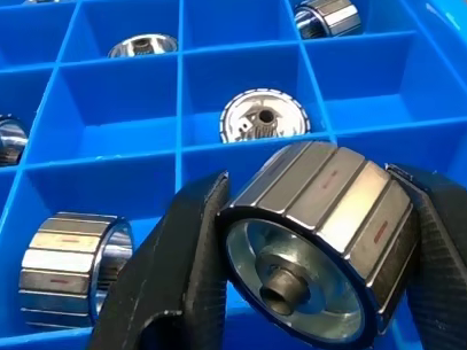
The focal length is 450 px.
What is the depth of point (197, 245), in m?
0.074
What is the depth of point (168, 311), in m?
0.063
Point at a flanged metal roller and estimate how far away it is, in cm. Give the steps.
Position in the image: (318, 236)
Edge pixels: (253, 178), (395, 305)
Apparent size = sqrt((395 - 253)^2 + (305 - 178)^2) = 191 px
Physical size: about 3.2 cm
Depth = focal length * physical size / apparent size = 450 * 3.2 / 191 = 7.5 cm
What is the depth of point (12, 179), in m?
0.145
